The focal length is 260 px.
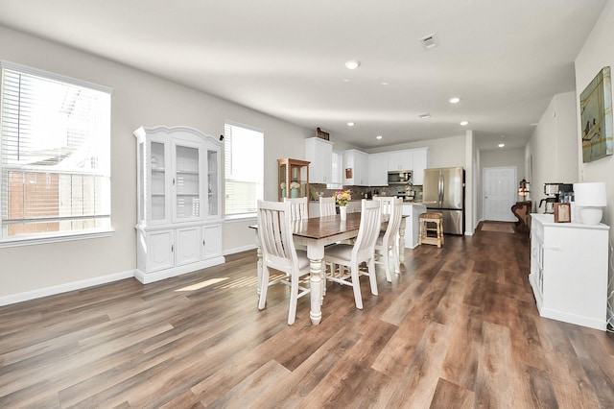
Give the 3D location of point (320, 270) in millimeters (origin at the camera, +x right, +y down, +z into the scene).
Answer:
(119, 562, 2199)

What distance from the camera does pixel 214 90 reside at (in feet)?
13.1

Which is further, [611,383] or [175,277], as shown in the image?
[175,277]

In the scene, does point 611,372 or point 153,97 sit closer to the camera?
point 611,372

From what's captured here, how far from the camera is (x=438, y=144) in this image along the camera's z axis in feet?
23.8

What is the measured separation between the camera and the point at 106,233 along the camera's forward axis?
313 centimetres

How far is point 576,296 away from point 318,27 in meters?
3.24

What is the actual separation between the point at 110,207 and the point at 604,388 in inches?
180

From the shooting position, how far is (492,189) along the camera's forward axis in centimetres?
967

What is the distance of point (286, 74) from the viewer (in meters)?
3.39

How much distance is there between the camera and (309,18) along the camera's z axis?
230 cm

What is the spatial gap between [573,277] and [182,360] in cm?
310

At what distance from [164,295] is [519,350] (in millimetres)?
3179

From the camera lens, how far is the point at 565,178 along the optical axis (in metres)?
3.86

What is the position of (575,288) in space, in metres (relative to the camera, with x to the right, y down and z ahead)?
(2.23, 0.70, 2.14)

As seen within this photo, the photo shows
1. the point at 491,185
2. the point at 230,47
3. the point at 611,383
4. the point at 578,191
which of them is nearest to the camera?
the point at 611,383

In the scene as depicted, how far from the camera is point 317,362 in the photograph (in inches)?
66.1

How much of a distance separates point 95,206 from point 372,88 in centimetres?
402

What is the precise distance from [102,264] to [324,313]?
9.07 ft

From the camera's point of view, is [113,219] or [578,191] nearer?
[578,191]

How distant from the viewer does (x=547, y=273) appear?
7.36ft

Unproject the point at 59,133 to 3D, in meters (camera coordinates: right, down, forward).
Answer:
(-2.73, -0.78, 2.84)

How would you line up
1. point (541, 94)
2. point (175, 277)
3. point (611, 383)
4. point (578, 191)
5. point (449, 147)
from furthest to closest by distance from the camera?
point (449, 147) > point (541, 94) > point (175, 277) > point (578, 191) > point (611, 383)
